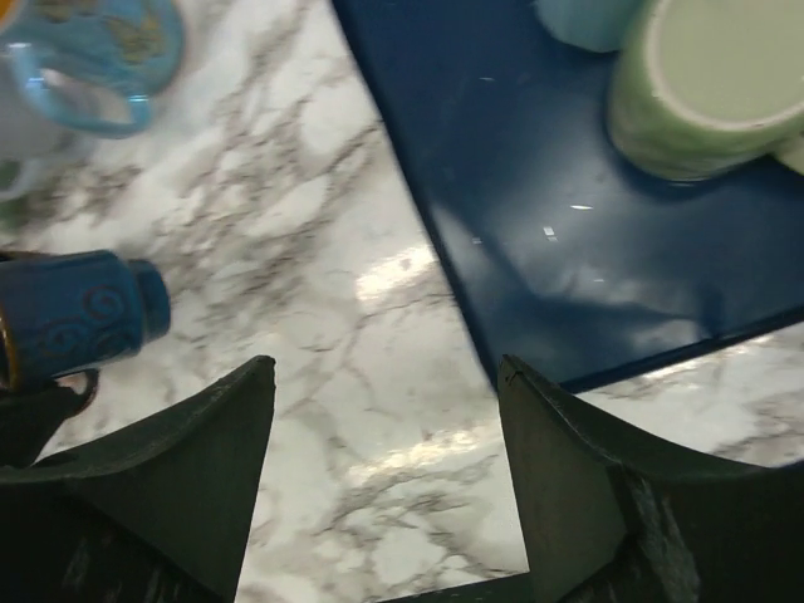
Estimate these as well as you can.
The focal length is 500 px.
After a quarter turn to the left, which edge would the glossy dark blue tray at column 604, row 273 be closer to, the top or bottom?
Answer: Top.
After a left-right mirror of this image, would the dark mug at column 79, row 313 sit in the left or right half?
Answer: Right.
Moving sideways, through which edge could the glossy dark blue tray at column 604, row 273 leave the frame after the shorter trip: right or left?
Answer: Right.
